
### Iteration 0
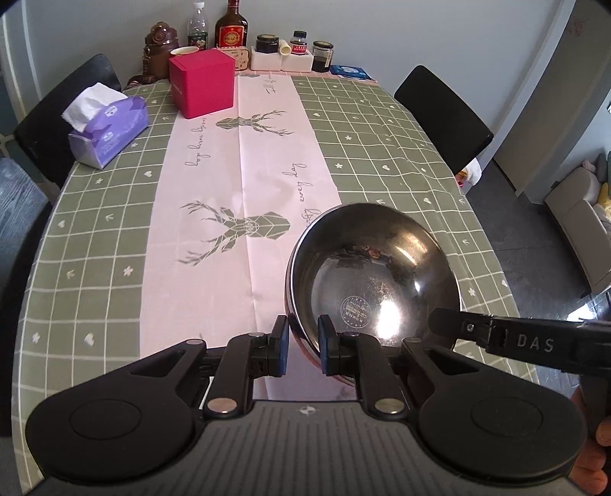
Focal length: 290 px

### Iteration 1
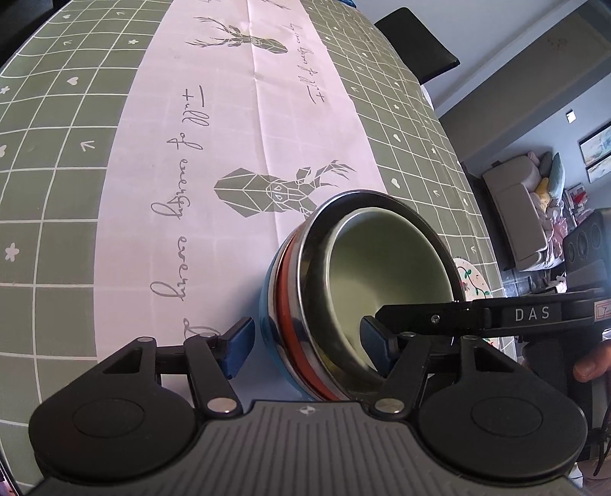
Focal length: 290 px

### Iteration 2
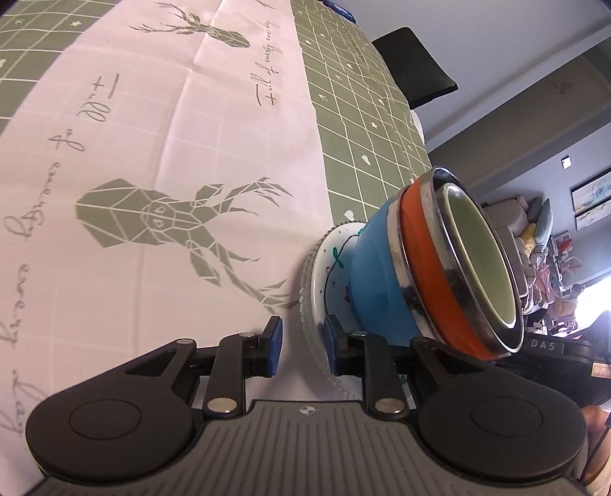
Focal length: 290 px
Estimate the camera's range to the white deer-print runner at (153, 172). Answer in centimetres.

17.0 centimetres

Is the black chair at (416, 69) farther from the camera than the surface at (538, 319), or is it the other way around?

the surface at (538, 319)

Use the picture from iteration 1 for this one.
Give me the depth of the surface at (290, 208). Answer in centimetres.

24.9 centimetres

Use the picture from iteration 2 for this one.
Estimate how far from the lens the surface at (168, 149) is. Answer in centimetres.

18.3 centimetres

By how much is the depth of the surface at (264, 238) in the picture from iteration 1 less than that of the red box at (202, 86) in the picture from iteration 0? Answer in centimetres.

25.6 centimetres

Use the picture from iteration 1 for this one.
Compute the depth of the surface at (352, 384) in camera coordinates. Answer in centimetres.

11.4 centimetres

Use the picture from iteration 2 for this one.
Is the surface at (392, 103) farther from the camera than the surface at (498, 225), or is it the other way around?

the surface at (498, 225)

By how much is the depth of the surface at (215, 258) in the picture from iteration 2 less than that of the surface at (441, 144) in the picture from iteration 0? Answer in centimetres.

44.2 centimetres

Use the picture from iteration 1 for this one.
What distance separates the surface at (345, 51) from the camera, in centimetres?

47.1 centimetres

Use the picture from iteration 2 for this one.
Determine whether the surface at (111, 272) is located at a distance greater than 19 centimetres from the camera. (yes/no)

no

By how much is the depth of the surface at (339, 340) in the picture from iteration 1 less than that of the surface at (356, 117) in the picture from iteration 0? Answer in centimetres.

51.9 centimetres

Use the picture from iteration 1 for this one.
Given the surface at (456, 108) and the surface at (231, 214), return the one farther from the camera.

the surface at (456, 108)

